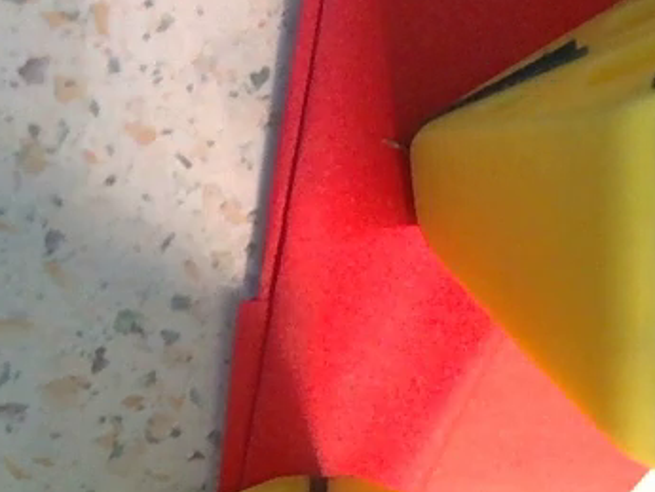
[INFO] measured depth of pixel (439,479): 103 mm
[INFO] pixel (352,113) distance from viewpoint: 85 mm
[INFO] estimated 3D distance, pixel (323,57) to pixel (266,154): 13 mm
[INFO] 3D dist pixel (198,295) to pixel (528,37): 53 mm
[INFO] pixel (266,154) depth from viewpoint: 83 mm
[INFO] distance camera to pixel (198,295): 82 mm
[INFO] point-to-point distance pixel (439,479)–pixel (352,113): 53 mm
